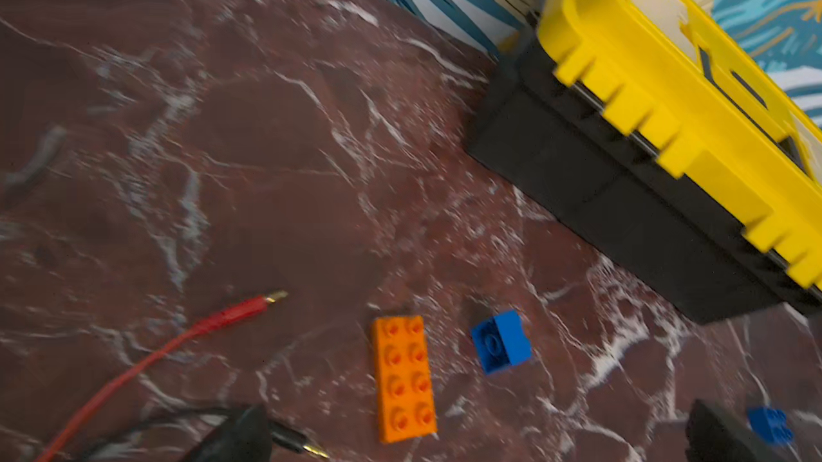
Distance of the orange oblong brick @ (398, 336) from the gripper fingertips? Use centimeters. Return JSON. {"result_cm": 18.6}
